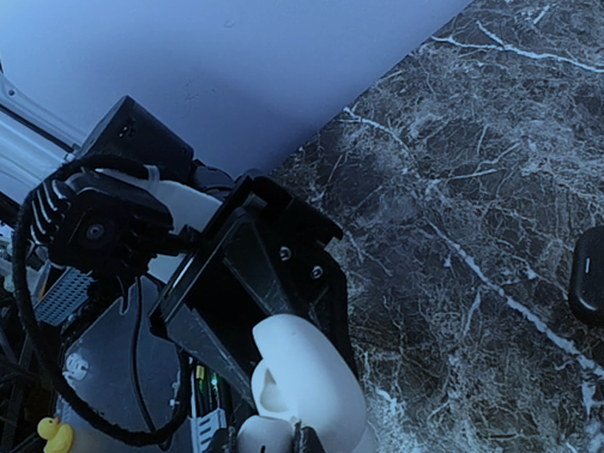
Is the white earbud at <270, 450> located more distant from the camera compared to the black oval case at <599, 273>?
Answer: no
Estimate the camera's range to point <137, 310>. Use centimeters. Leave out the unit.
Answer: 61.5
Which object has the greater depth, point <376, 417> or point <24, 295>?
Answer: point <376, 417>
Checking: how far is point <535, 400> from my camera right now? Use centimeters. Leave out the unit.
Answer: 21.3
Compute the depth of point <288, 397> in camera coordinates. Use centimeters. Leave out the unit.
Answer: 10.6
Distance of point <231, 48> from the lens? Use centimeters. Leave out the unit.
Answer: 51.4
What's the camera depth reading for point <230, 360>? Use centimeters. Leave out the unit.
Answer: 15.6
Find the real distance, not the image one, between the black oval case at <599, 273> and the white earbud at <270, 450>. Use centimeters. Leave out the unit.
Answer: 22.9
